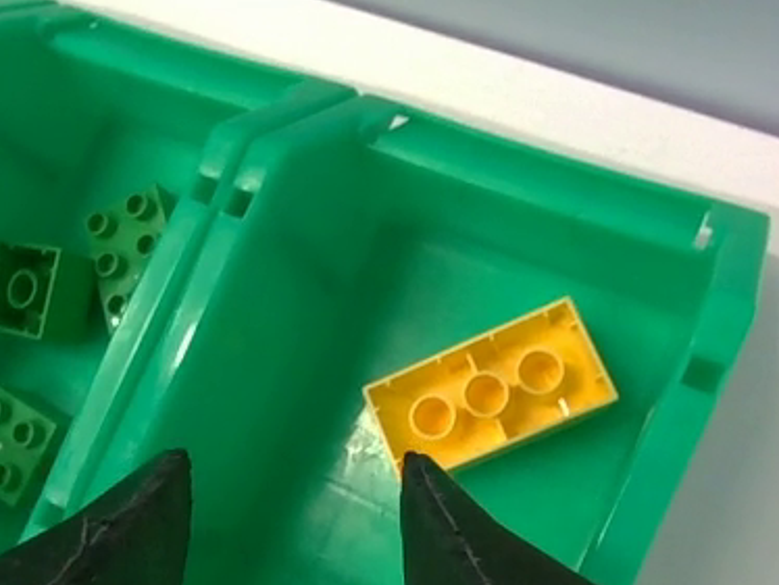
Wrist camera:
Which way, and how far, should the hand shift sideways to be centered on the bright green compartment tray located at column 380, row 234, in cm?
My estimate is 2.3 cm to the right.
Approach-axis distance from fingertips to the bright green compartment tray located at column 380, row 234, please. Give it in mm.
122 mm from the fingertips.
